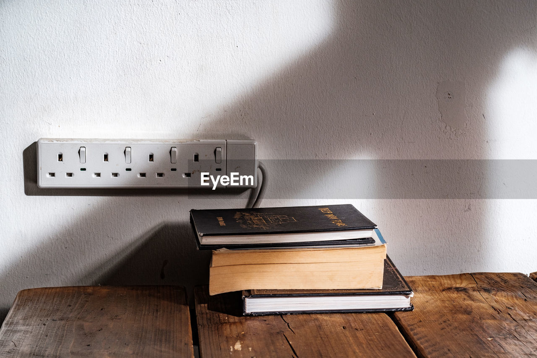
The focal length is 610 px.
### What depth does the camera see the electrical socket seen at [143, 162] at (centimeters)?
75.6 cm

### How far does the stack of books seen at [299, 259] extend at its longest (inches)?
9.3 in

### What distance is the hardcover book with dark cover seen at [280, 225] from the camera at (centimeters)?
68.8 cm

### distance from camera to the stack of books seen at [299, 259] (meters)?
0.672 m

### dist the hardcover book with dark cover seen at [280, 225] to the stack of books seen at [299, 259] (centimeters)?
4.4 cm

